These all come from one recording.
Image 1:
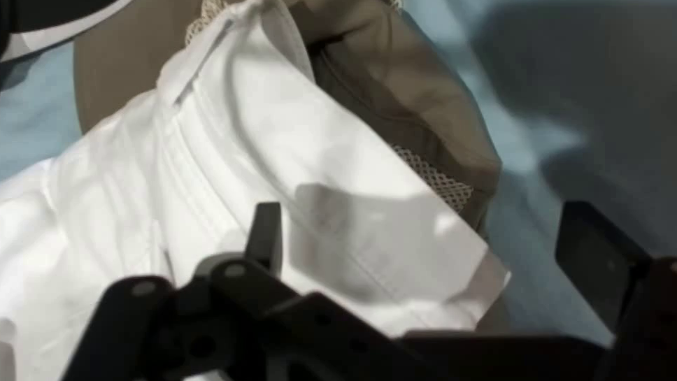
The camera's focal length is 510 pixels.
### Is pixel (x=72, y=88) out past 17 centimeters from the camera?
Yes

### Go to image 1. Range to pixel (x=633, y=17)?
22.9 centimeters

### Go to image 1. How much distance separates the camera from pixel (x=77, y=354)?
9.0 centimeters

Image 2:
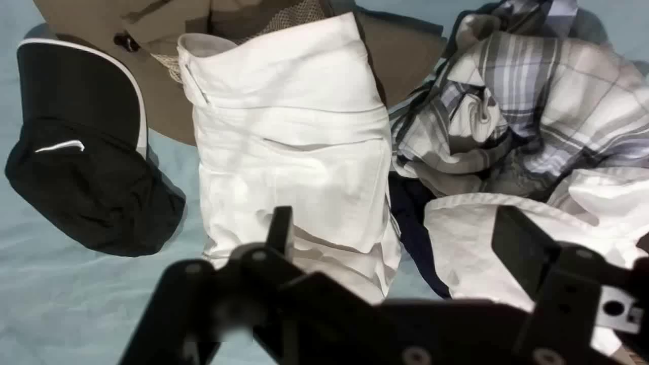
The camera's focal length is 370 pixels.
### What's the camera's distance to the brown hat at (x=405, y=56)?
35.5 centimeters

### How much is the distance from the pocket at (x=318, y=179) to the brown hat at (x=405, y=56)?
14.7 centimeters

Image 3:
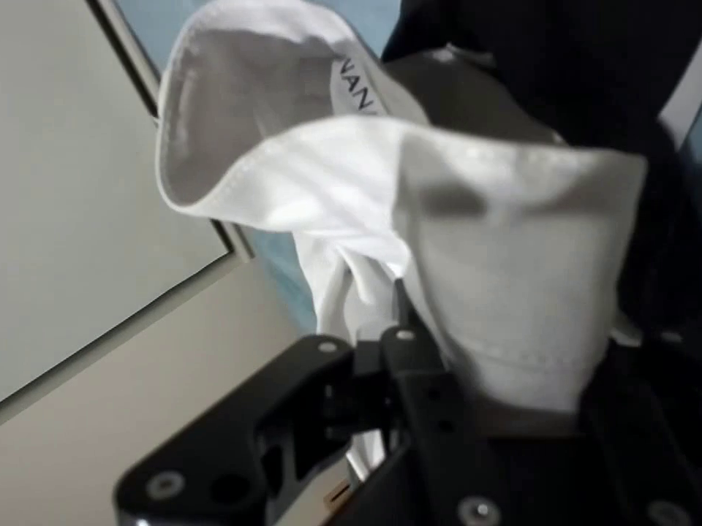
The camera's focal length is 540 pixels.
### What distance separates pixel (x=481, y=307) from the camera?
11.0 centimeters

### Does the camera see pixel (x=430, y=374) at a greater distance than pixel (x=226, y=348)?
No

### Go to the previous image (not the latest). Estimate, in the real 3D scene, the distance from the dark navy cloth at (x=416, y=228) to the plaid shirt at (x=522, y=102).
18.0 centimeters

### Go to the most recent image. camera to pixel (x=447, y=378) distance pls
10.4 centimeters

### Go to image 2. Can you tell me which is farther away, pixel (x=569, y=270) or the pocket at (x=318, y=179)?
The pocket at (x=318, y=179)

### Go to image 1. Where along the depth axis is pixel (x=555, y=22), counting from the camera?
23.8 centimeters

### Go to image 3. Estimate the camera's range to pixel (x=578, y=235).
10.6 centimeters

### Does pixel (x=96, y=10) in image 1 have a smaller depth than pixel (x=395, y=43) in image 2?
Yes

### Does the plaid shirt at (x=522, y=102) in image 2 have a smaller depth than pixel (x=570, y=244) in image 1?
No

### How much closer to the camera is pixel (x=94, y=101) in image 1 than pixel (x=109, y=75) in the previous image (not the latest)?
8.2 centimeters

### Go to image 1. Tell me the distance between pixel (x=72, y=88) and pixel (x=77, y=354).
24.6 centimeters

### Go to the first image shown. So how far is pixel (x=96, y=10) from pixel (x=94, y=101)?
5.1 centimeters

